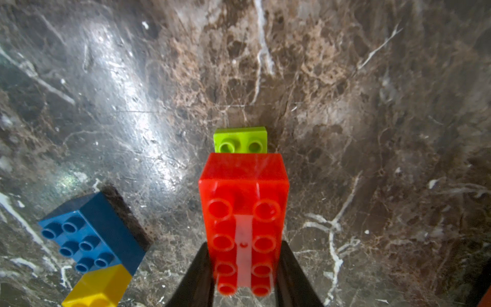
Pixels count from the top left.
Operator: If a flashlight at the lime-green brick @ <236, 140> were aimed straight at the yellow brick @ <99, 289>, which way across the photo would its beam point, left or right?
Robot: left
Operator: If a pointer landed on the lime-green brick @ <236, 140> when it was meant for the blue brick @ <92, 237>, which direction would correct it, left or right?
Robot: left
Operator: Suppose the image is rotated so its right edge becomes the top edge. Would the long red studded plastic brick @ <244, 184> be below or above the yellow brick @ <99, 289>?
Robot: above
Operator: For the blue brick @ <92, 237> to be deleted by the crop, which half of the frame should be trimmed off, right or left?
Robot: left
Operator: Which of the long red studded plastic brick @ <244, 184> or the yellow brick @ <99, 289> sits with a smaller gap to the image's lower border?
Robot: the yellow brick
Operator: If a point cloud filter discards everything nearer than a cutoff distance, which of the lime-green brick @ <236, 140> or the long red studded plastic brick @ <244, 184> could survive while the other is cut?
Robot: the lime-green brick
